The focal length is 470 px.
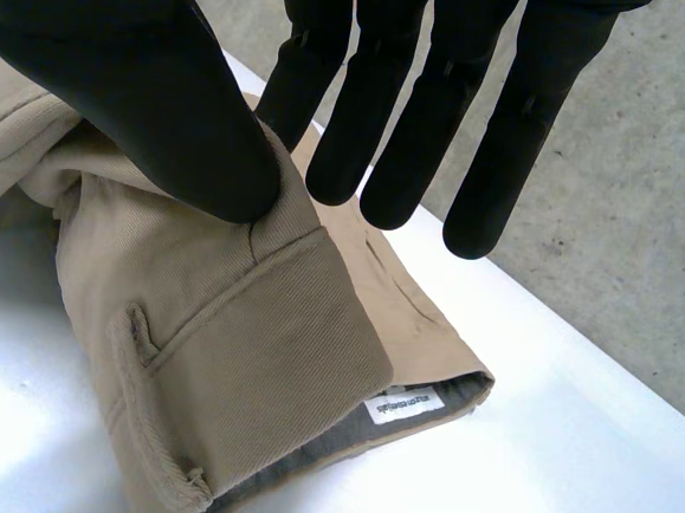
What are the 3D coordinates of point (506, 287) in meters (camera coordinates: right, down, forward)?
(0.212, 0.040, 0.610)

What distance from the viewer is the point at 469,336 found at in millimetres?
441

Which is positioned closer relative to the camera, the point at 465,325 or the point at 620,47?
the point at 465,325

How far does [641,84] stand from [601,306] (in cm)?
27.5

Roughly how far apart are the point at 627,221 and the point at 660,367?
0.610ft

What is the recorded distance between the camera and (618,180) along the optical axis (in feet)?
1.892

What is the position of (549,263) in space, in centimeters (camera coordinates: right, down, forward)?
(27.8, 0.8, 63.4)

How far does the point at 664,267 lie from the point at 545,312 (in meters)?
0.144

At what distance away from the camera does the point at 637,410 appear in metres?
0.518

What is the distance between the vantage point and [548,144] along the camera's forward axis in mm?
607

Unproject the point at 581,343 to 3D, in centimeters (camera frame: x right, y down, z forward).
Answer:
(29.7, 10.8, 59.1)

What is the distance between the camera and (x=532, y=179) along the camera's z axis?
24.60 inches

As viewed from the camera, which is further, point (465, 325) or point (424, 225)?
point (424, 225)

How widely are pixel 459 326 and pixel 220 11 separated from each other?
725 millimetres

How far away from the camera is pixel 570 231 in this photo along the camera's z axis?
2.013 feet

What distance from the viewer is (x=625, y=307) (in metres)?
0.598

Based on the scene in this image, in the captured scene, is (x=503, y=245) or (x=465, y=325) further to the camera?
(x=503, y=245)

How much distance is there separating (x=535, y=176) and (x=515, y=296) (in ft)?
0.531

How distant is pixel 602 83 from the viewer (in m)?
0.566

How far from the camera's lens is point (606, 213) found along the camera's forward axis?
1.932 feet

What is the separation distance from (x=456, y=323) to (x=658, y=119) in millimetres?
357
